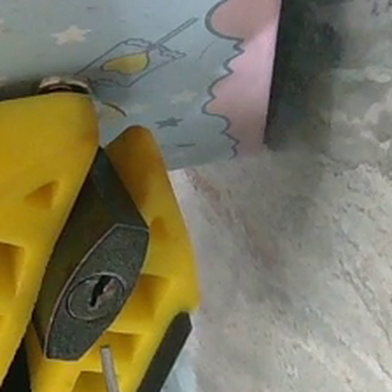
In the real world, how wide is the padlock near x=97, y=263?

16 mm

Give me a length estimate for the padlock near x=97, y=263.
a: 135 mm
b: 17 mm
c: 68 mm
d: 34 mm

d

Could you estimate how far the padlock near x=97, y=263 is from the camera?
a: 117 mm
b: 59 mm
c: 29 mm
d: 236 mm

a

